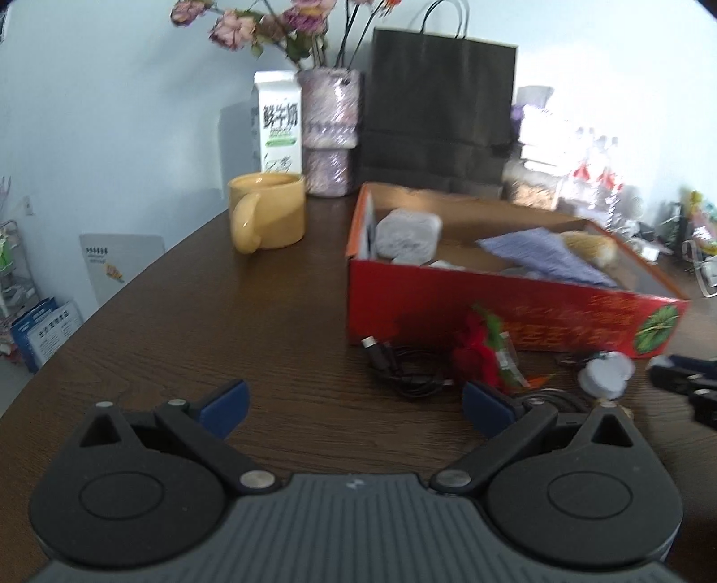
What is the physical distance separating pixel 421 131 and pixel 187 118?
0.55 metres

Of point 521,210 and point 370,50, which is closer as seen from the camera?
point 521,210

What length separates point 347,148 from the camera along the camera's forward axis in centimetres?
55.6

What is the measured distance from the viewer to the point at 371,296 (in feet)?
0.72

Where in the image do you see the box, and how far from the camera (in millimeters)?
(516, 310), 216 millimeters

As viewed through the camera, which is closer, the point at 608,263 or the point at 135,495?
the point at 135,495

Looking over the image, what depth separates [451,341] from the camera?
0.774 ft

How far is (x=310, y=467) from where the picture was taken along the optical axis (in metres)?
0.16

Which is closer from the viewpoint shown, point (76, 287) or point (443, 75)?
point (443, 75)

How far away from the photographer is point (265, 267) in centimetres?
34.9

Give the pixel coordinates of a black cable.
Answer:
[403, 368]

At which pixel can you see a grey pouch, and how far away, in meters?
[408,236], 0.342 meters

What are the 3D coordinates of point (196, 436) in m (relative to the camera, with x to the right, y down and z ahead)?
(-0.040, 0.035, 0.072)

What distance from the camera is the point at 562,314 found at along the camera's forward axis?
0.21 metres

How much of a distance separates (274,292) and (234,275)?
58mm

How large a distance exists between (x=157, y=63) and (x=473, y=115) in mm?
752

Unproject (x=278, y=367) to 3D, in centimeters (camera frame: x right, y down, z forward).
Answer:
(-5.4, 4.7, 22.6)

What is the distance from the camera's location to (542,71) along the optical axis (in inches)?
19.11

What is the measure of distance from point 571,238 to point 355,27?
1.781 ft

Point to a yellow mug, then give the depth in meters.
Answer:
[269, 215], 0.362 meters

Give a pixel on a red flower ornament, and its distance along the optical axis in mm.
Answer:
(480, 350), 184 mm

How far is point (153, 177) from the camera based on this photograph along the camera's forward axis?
0.73m
